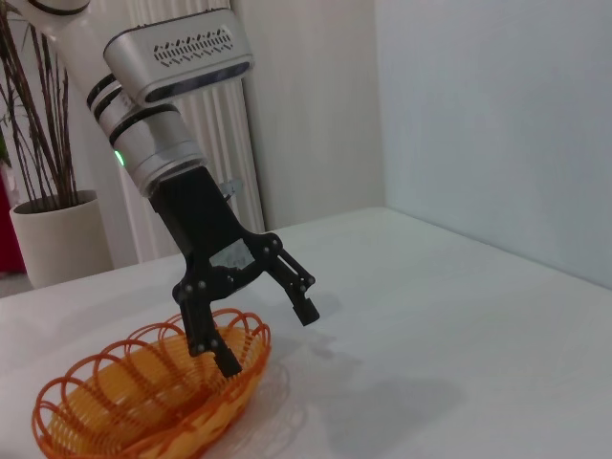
how much further back is point [579, 117] compared to point [383, 402]
Report lengths in cm. Digits only. 11.3
is the potted plant nearer to camera compared to point [325, 399] No.
Please determine how far apart point [424, 235] and the basket at [116, 406] are. Report lengths in cm. Digits only. 43.4
What is the distance between the camera and point [481, 237], in cm? Digits only. 67.0
